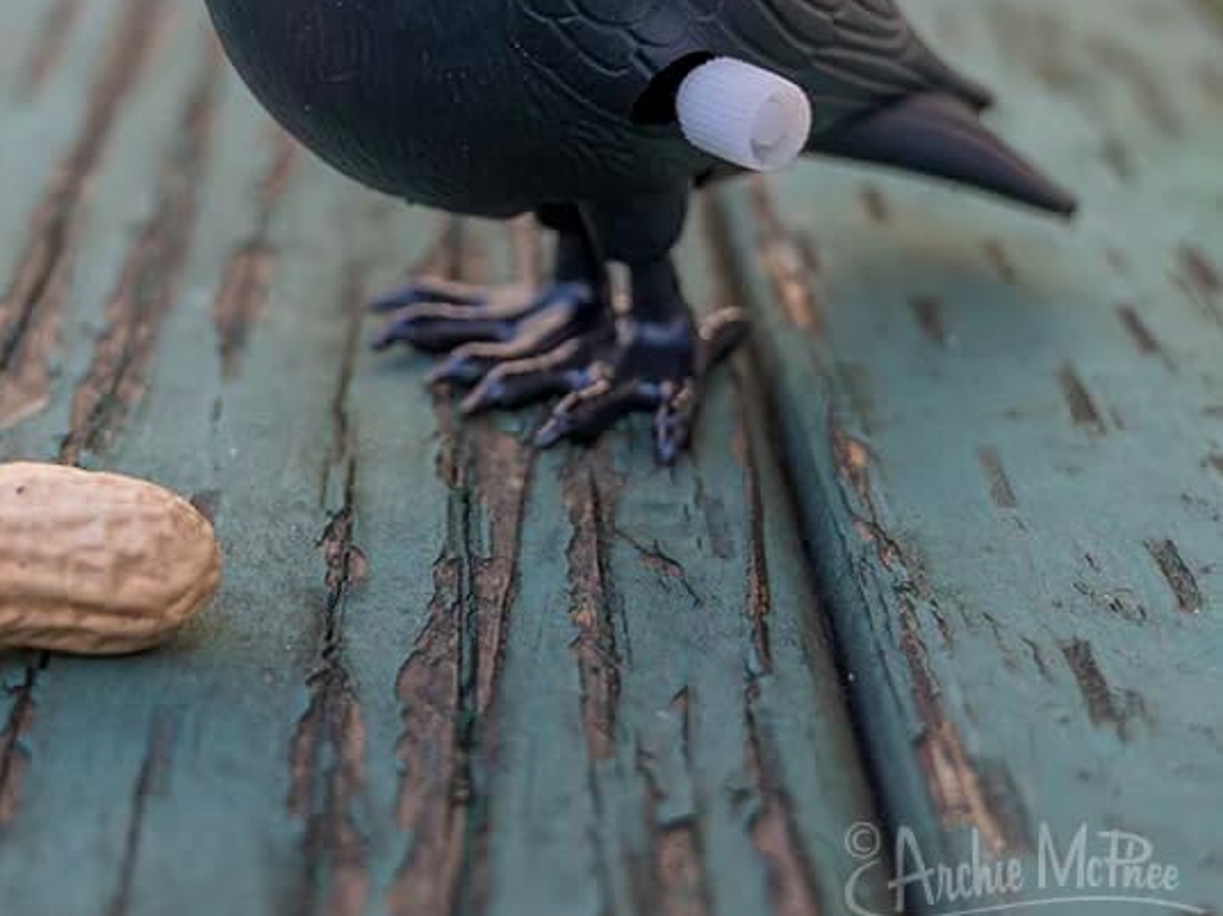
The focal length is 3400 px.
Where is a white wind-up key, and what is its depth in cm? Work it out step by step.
Pixel: (743, 115)
Endpoints: (679, 87), (807, 140)
Apparent size = sqrt((807 - 679)**2 + (140 - 87)**2) = 139 px
Real size ~ 1.2 cm
Distance = focal length * real size / apparent size = 3400 * 1.2 / 139 = 29.4 cm
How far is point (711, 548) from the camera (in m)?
0.294
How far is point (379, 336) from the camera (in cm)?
32.9
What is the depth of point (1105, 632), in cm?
28.0
